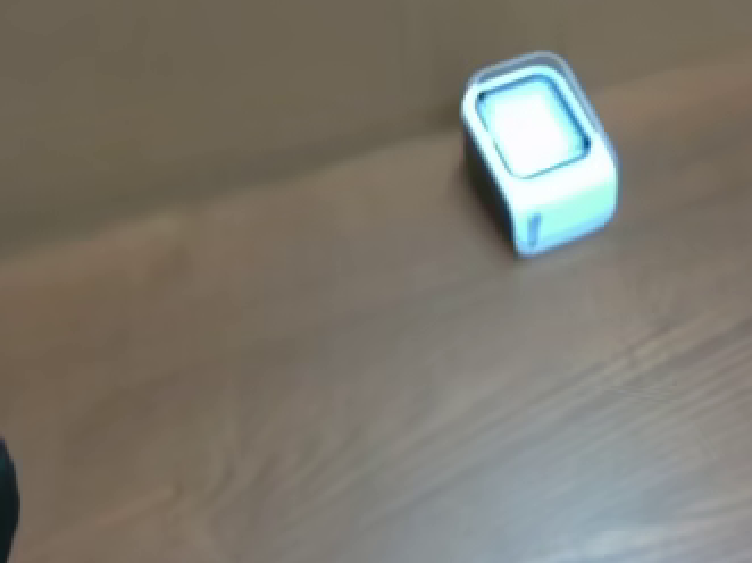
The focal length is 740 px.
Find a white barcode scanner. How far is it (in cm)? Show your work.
Location: (539, 148)
Edge pixels: (494, 67), (579, 237)
Size in the image = sqrt((579 - 494)^2 + (237 - 67)^2) = 190 px
Real size ≈ 15.1 cm
Distance = focal length * real size / size in the image = 740 * 15.1 / 190 = 58.8 cm
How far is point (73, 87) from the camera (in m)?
0.574
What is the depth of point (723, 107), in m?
0.670
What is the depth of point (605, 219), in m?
0.584
